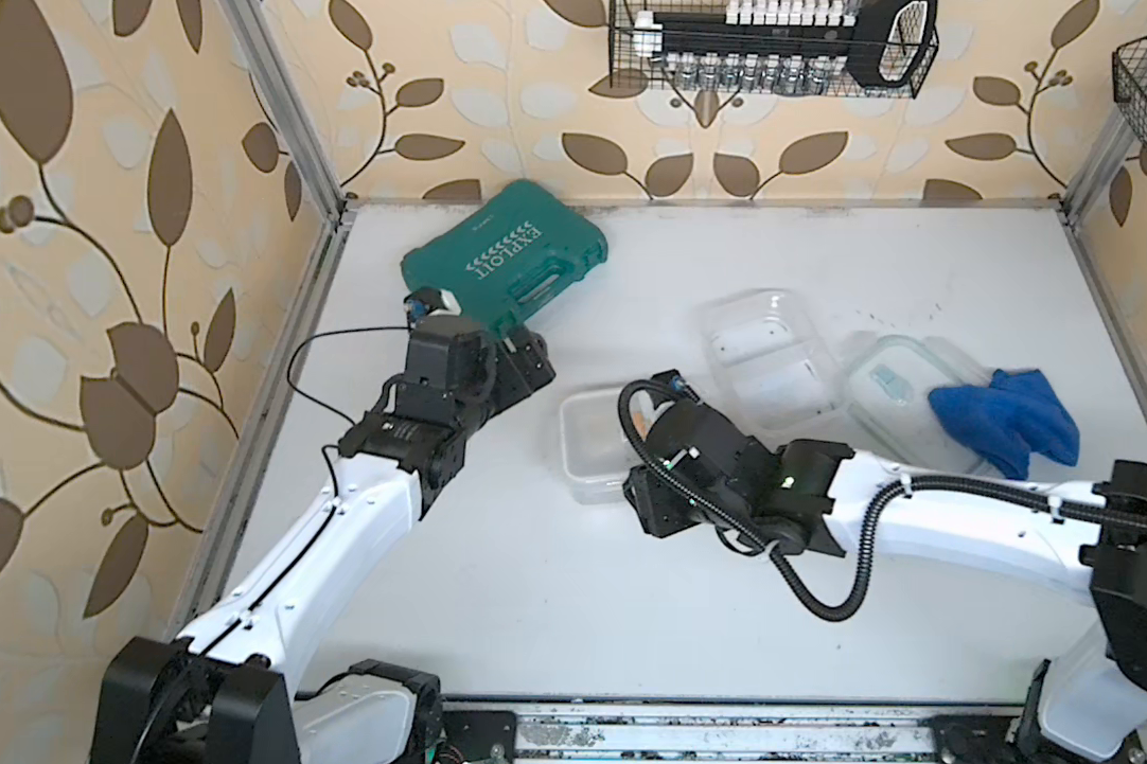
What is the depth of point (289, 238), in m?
1.101
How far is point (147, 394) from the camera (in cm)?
83.2
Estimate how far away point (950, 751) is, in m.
0.728
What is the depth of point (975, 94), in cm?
111.0
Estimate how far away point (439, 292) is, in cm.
78.6
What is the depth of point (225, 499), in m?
0.972
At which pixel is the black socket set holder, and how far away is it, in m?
(760, 41), 0.864 m
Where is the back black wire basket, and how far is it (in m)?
(781, 5), 0.827 m
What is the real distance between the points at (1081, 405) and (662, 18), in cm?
71.0
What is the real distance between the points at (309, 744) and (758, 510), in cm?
33.9
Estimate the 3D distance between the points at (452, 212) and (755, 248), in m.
0.477
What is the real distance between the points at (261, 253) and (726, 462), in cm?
77.9
